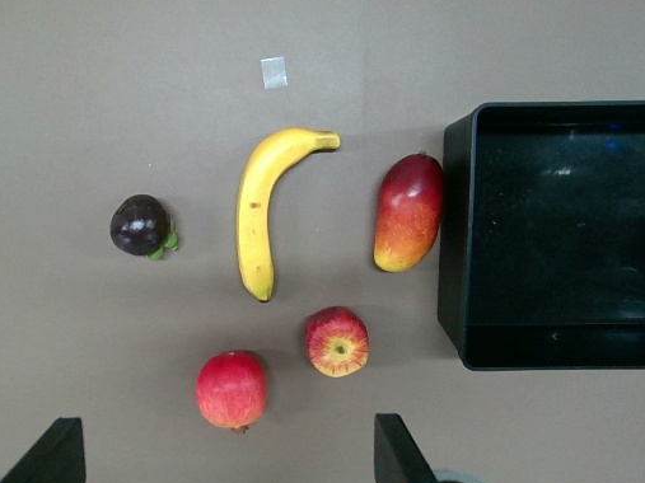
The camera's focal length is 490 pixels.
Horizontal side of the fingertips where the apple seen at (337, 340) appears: right
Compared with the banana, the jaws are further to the left in the image.
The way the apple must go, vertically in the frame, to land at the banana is up.
